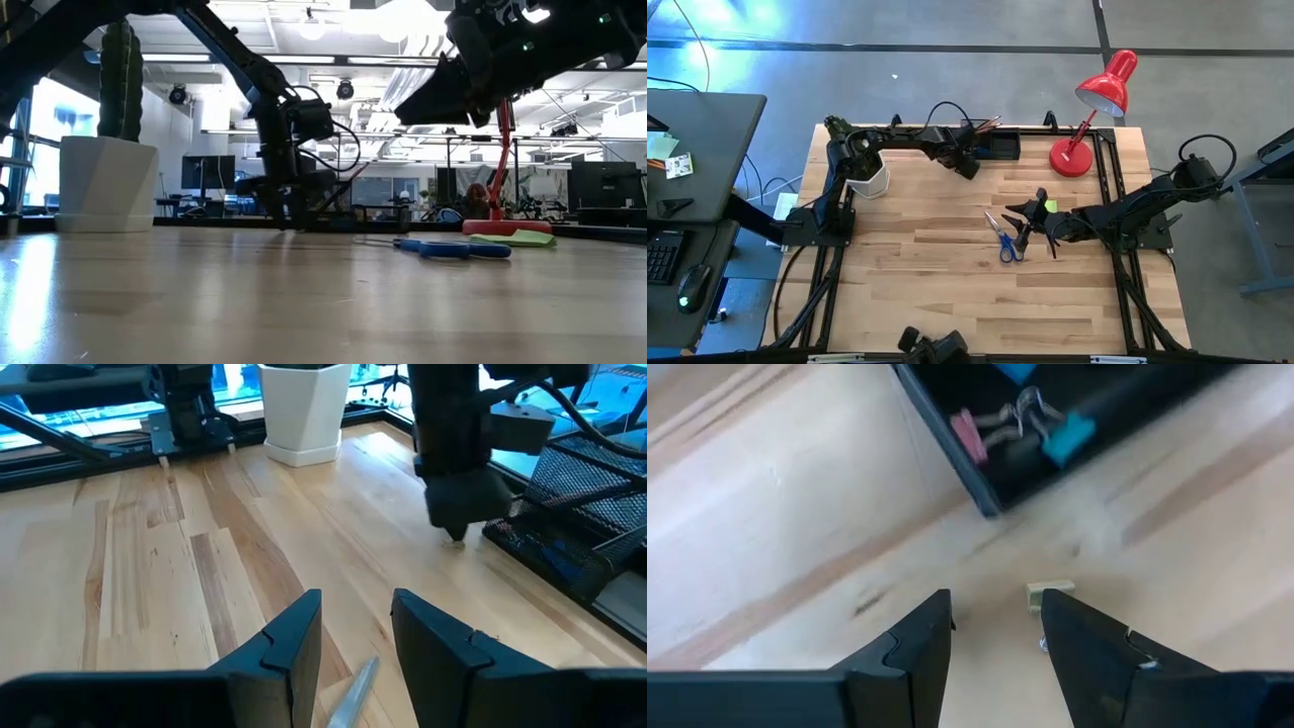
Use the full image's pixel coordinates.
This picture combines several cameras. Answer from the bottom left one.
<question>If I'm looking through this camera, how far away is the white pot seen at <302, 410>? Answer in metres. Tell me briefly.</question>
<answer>0.451 m, roughly.</answer>
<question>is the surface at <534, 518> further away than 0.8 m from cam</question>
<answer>No.</answer>
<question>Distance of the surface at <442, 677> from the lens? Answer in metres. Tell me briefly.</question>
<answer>Roughly 0.071 m.</answer>
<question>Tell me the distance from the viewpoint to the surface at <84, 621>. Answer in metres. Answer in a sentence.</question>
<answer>The camera is 0.285 m from the surface at <84, 621>.</answer>
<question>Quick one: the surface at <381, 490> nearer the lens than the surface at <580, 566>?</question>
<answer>No.</answer>
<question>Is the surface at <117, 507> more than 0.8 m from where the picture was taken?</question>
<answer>No.</answer>
